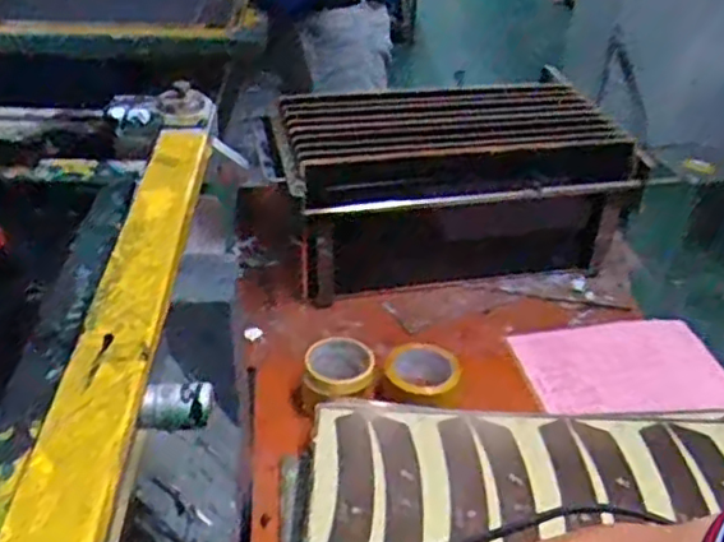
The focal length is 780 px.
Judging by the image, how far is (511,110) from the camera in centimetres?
115.6

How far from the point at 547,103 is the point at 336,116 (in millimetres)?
329

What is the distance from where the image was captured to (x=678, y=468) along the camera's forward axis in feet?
2.882

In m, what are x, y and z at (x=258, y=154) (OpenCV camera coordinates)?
(-0.209, -0.235, 1.590)

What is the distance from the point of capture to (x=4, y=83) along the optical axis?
55.48 inches

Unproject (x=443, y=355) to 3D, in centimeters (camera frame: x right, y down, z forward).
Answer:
(11.2, 11.5, 106.4)

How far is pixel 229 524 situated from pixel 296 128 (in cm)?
68.6

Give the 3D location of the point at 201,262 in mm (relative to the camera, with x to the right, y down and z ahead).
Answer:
(-149, -8, 731)

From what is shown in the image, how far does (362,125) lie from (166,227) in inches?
27.39

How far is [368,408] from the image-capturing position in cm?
95.8

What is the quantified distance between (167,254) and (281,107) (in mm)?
760

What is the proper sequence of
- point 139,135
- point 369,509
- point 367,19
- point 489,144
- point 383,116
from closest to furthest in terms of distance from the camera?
1. point 139,135
2. point 369,509
3. point 489,144
4. point 383,116
5. point 367,19

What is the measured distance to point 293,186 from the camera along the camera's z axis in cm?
110.1

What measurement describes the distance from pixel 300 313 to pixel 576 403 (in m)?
0.430

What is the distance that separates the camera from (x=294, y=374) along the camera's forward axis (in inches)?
43.85

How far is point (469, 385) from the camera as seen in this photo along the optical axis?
1057mm

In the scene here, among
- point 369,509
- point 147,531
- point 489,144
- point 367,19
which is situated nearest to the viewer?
point 147,531

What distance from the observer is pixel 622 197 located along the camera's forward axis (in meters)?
1.195

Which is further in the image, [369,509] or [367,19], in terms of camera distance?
[367,19]

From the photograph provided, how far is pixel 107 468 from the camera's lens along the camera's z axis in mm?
376

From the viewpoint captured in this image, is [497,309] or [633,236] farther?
[633,236]

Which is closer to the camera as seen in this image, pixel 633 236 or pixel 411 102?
pixel 411 102

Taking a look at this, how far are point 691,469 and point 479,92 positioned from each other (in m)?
0.624
